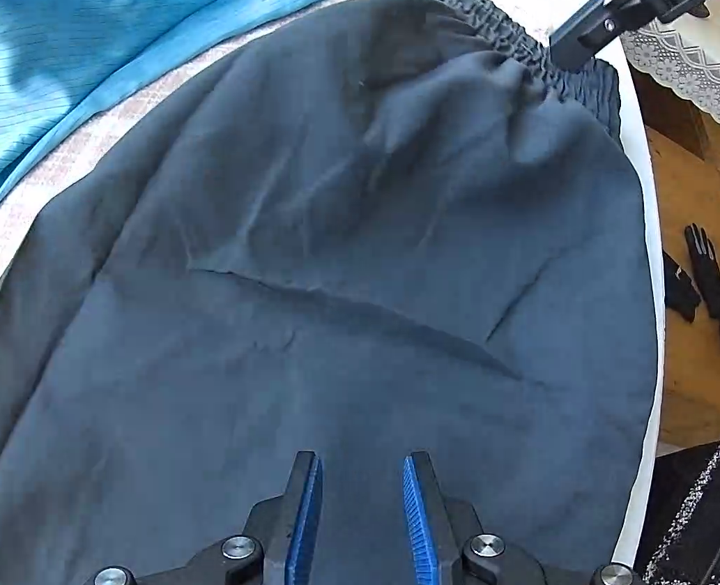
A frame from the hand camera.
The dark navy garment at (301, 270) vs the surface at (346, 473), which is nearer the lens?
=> the surface at (346, 473)
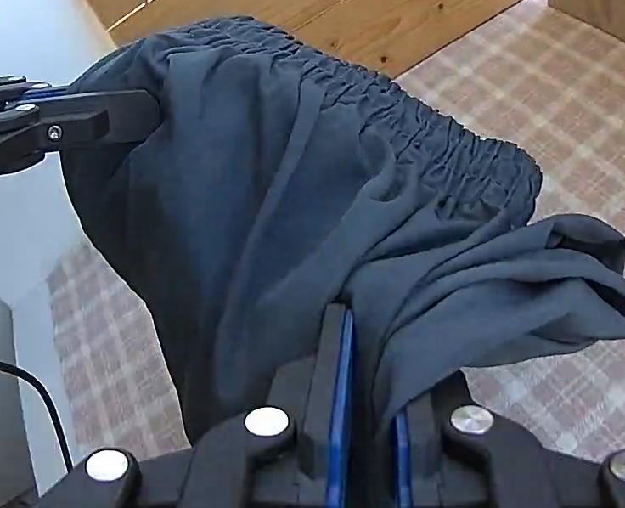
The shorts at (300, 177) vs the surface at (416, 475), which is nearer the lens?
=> the surface at (416, 475)
